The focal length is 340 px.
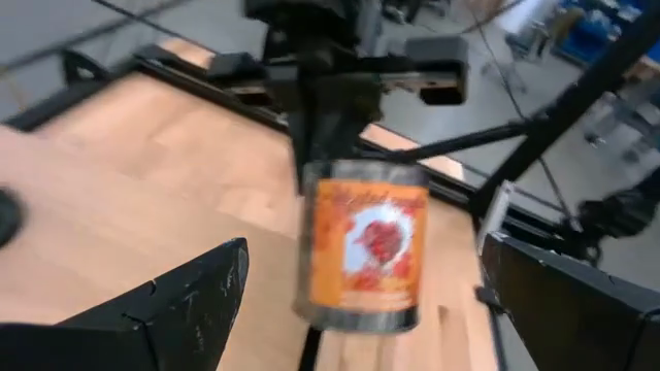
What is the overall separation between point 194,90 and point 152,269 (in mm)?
485

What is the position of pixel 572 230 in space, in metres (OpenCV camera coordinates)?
(0.523, 0.090, 0.720)

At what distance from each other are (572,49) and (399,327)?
187.83 inches

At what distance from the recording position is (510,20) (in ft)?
13.39

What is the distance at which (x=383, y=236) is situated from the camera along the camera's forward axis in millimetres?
168

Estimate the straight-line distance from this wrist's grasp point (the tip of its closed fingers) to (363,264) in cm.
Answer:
6.1

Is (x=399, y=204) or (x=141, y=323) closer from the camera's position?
(x=141, y=323)

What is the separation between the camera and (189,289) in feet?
0.24

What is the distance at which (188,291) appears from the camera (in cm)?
7.2

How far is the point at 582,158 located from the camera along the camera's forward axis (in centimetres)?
313.6

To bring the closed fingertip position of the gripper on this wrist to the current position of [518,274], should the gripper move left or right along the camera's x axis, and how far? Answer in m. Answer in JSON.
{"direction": "right", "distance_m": 0.040}

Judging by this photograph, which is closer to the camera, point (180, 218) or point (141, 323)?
point (141, 323)

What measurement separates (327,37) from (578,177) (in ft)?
10.91

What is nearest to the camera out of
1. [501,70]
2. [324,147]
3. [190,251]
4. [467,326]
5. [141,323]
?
[141,323]

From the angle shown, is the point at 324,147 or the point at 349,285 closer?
the point at 349,285

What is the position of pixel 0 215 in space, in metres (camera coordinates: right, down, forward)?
(-0.217, 0.018, 0.217)

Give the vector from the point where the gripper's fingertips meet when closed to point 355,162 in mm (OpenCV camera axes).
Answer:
(2, -33, 64)

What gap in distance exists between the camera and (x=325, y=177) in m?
0.18

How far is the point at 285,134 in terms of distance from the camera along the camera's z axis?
2.133 feet

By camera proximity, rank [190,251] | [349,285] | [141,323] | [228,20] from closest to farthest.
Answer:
1. [141,323]
2. [349,285]
3. [190,251]
4. [228,20]

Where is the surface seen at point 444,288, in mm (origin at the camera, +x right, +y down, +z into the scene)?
(179, 158, 529)

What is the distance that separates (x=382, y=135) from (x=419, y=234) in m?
0.61

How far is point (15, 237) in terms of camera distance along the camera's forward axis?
0.22 metres

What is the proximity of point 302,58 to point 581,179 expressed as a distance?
333.9cm

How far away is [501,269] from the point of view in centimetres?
9.7

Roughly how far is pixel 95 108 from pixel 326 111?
1.590 ft

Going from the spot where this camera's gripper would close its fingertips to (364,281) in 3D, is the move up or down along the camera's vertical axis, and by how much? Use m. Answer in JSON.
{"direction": "down", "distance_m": 0.027}
